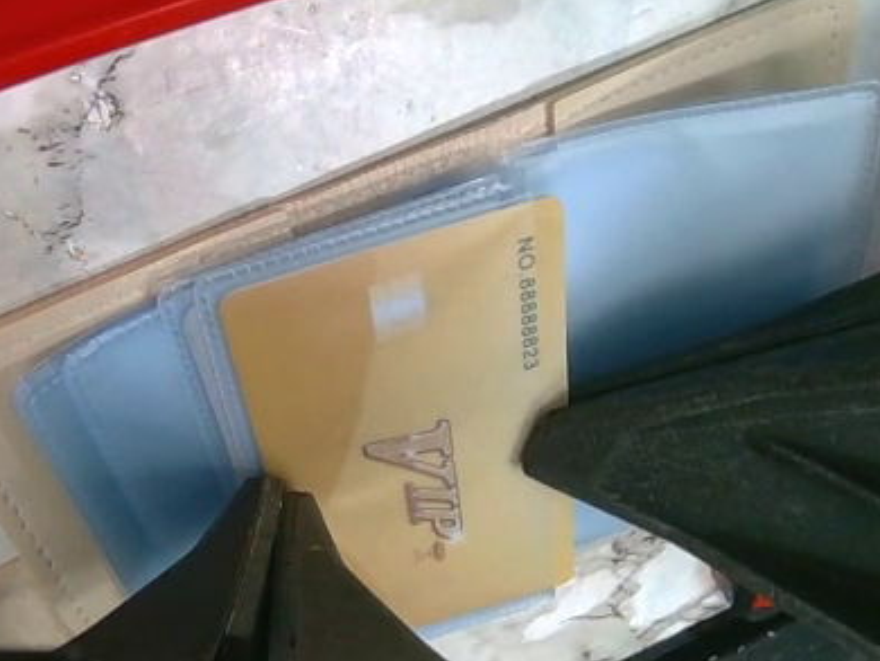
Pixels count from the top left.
I'm wondering whether the gold card at pixel (398, 366) is less wide than 40 millimetres.
no

How far does the tan wallet at pixel (788, 41) lie from the point of view of this shot, in millimetres? Leave out the unit.
146

What's the range from the camera to the gold card at pixel (398, 366), in millimetres? Leave out the unit.
142

